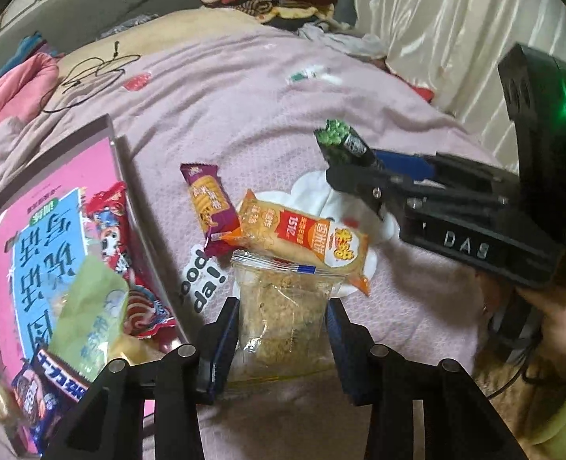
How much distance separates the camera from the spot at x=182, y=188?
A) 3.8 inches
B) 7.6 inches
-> B
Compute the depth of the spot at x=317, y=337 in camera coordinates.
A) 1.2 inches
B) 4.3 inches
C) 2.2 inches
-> B
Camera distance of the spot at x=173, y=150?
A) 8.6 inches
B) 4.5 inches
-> A
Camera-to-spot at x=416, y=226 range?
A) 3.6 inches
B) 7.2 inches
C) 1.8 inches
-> A
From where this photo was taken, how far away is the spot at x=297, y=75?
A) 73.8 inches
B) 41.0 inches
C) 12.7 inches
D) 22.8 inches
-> C
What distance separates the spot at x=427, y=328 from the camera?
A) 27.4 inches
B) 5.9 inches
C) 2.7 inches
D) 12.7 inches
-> B
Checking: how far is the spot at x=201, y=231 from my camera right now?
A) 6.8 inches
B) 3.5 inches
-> A
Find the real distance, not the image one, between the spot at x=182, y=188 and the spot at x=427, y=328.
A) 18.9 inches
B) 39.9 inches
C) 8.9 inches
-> C
